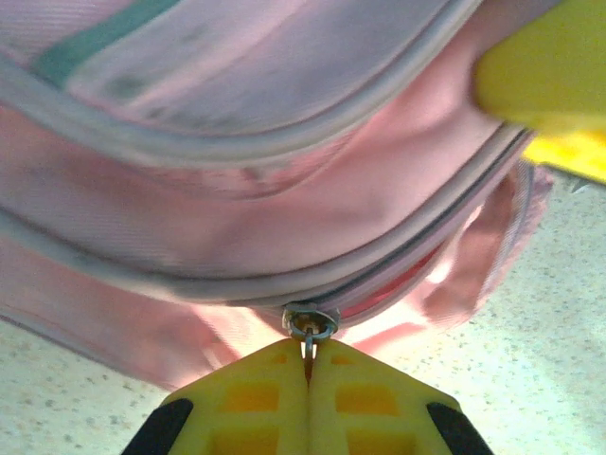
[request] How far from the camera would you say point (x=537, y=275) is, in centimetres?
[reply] approx. 28.3 cm
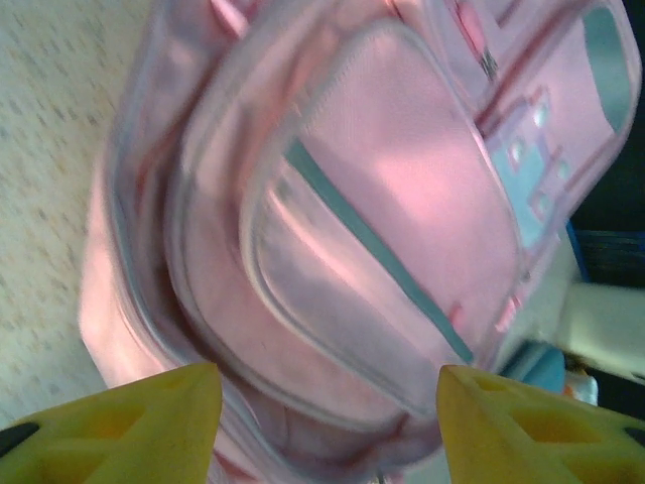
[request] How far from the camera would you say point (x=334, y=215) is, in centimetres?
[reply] approx. 16.9 cm
